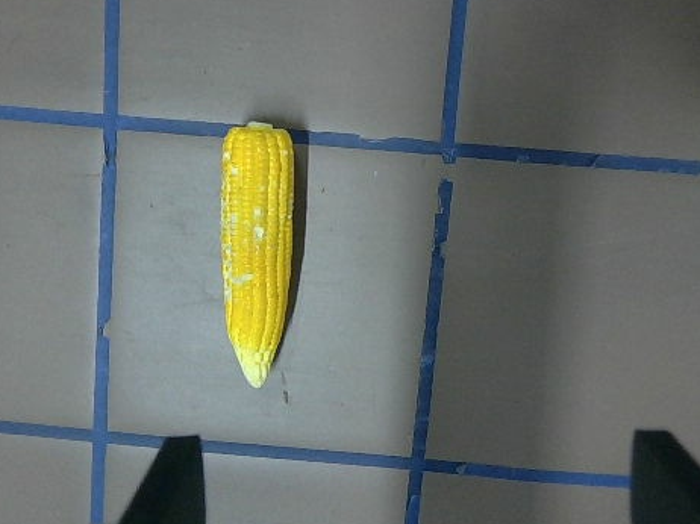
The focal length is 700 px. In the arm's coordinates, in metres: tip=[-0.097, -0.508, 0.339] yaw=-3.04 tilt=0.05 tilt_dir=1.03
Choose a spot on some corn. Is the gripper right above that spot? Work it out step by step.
Corn: at (259, 249)
Where the gripper would land: (388, 209)
Gap right in the picture ≈ -0.088 m
Gap up in the picture ≈ -0.022 m
Picture right, in the arm's axes = (cos(yaw), sin(yaw)) = (cos(-3.04), sin(-3.04)) = (-0.995, -0.101)
Picture up, in the arm's axes = (-sin(yaw), cos(yaw)) = (0.101, -0.995)
Move = gap right * picture right + gap up * picture up = -0.088 * (-0.995, -0.101) + (-0.022) * (0.101, -0.995) = (0.085, 0.031) m
New position = tip + move = (-0.097, -0.508) + (0.085, 0.031) = (-0.012, -0.477) m
Distance to move = sqrt(0.085^2 + 0.031^2) = 0.090 m
Lined up (within 0.02 m)? 0.090 >= 0.02, so no
